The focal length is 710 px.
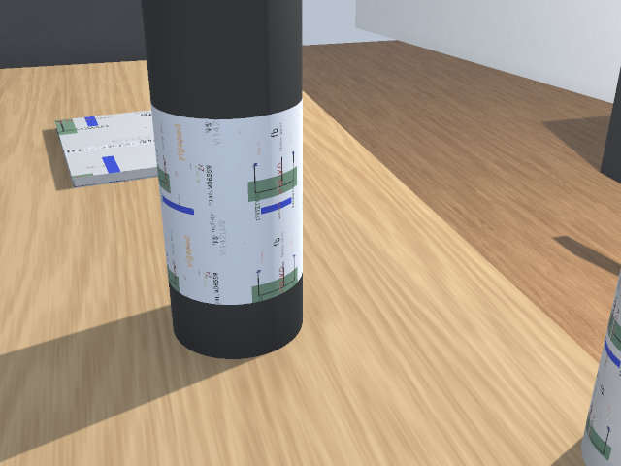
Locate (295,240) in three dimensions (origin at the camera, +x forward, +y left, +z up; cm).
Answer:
(43.4, 0.9, -0.4)

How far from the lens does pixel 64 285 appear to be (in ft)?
1.716

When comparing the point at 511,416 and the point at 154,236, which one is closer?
the point at 511,416

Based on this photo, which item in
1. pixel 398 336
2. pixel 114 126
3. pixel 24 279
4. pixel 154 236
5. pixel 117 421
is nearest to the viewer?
pixel 117 421

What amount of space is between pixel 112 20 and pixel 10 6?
0.153 m

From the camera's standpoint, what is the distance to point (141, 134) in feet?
2.645

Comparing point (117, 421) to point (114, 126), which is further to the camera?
point (114, 126)

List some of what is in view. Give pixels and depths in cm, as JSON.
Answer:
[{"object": "book", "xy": [109, 148], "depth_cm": 76.4}]

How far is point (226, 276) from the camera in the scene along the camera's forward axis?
0.416 metres

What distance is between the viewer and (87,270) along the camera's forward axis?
0.544 m

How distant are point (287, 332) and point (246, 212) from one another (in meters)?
0.095

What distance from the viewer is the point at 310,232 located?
0.605 m

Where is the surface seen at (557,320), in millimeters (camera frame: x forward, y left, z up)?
(1850, -646, -230)

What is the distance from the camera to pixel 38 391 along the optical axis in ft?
1.358

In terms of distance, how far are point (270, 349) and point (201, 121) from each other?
6.07 inches

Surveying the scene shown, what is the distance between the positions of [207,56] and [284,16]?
0.046 meters

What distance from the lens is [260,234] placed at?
0.410m

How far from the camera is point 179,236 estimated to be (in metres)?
0.417
